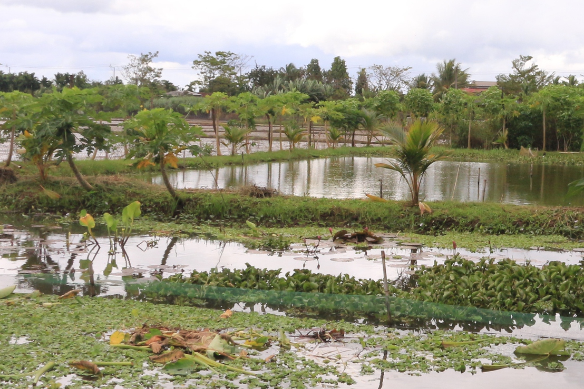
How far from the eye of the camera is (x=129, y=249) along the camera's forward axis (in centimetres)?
913

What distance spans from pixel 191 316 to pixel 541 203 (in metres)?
9.10

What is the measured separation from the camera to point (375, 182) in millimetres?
18696

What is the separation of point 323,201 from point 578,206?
14.0ft

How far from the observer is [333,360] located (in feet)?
15.3

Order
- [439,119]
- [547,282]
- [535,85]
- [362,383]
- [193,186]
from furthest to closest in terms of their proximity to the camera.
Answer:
1. [535,85]
2. [439,119]
3. [193,186]
4. [547,282]
5. [362,383]

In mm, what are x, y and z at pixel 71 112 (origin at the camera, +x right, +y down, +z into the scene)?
(-3263, -1259, 12567)

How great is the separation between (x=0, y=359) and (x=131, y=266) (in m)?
3.41

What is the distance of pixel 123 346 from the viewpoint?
4.90 meters

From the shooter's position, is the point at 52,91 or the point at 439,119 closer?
the point at 52,91

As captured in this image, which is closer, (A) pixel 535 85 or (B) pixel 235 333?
(B) pixel 235 333

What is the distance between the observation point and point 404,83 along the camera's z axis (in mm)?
53171

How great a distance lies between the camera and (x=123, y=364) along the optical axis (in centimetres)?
458

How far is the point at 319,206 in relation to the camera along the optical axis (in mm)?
11431

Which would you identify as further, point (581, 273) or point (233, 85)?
point (233, 85)

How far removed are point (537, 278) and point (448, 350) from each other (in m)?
1.97

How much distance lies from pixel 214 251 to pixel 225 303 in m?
2.63

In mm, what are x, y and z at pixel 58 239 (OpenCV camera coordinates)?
(-2642, 497, 9778)

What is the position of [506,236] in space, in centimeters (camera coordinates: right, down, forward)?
(265, 52, 964)

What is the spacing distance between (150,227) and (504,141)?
2228 centimetres

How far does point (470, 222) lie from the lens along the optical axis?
33.8 feet

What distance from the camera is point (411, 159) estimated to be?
10819 millimetres

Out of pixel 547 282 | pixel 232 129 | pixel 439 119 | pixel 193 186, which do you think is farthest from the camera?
pixel 439 119
